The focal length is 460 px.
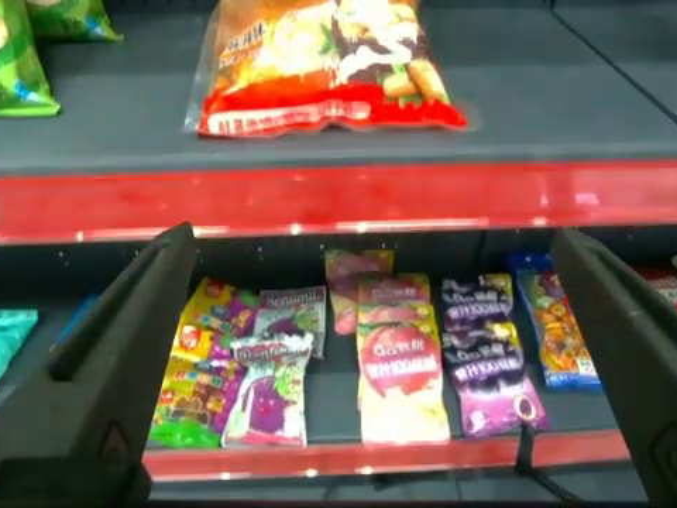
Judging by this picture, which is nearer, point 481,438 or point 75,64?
point 75,64

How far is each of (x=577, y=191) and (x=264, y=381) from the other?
0.442m

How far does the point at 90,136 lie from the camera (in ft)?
1.007

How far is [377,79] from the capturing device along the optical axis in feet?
0.965

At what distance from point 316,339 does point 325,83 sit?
425 millimetres

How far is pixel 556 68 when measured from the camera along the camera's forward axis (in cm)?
38.2

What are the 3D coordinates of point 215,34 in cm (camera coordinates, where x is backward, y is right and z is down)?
(-32.2, -8.5, -15.0)

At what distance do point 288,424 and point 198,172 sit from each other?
38.6cm

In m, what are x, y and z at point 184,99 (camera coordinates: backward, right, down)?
(-0.344, -0.114, -0.113)

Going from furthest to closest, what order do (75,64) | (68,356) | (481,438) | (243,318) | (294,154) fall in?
(243,318), (481,438), (75,64), (294,154), (68,356)

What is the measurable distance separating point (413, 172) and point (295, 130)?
3.26 inches

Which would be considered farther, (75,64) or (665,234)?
(665,234)

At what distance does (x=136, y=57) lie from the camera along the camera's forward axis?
40.6 cm

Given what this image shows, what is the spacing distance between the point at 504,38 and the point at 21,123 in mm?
402

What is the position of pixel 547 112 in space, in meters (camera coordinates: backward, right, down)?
(-0.327, 0.147, -0.099)

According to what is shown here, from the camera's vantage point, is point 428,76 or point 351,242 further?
point 351,242

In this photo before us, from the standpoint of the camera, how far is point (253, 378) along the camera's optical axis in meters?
0.597

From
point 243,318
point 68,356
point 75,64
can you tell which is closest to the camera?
point 68,356

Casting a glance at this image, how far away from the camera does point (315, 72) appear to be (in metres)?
0.295

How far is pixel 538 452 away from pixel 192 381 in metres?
0.454

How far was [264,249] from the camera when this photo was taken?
2.373 ft

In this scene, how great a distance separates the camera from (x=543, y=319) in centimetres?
65.3

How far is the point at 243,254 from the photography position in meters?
0.725
